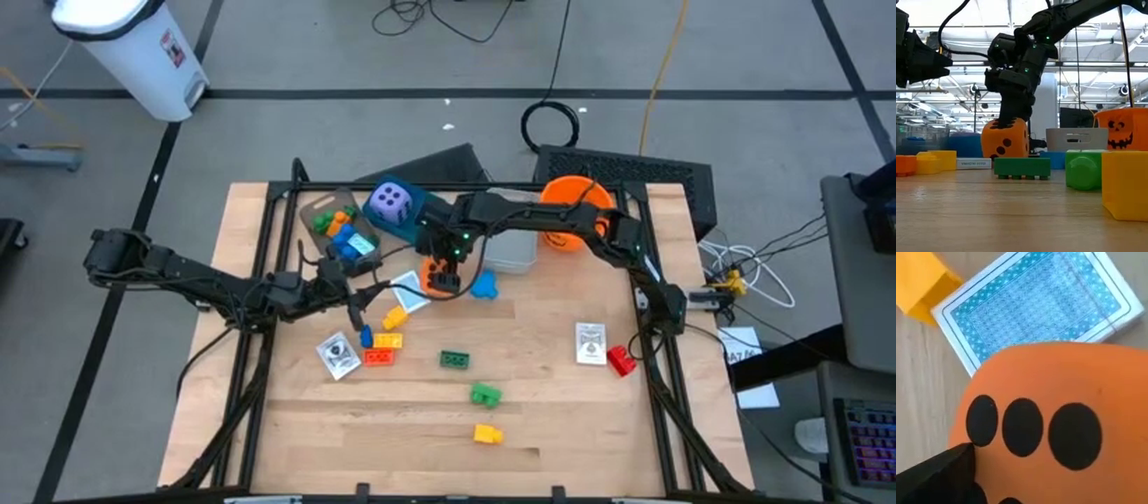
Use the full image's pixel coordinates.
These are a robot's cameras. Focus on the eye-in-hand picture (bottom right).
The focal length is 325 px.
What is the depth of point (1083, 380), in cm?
8.8
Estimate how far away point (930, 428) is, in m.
0.174
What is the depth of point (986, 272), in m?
0.148
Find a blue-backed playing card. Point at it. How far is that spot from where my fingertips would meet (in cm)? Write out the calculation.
Where the fingertips would meet: pixel (1093, 455), depth ≈ 10.9 cm
Blue-backed playing card: pixel (1038, 297), depth ≈ 14.5 cm
Ahead = object depth - fingertip depth = 14.5 - 10.9 = 3.6 cm
Right of the fingertips ≈ -2.1 cm
Down from the fingertips ≈ -6.4 cm
Total distance = √(ahead² + right² + down²) = √(3.6² + (-2.1)² + (-6.4)²) = 7.6 cm
